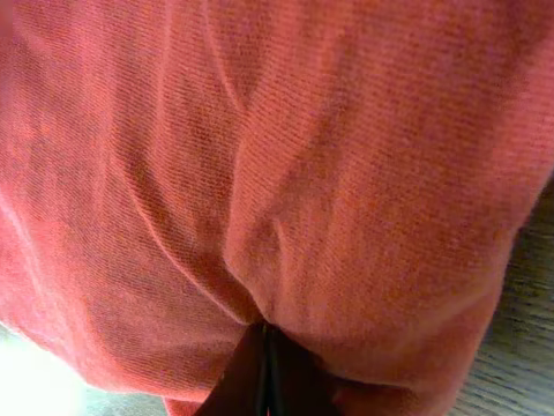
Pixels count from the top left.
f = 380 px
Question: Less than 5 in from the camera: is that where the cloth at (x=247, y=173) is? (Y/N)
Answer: Y

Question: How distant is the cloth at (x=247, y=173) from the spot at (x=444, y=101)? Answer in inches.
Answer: 1.6 in

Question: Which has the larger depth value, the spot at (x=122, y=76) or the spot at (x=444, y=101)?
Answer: the spot at (x=122, y=76)

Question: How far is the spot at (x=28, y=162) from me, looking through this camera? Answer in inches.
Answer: 4.6 in

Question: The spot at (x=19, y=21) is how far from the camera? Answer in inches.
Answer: 4.3 in

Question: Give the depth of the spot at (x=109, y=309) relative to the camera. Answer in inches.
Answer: 4.5 in

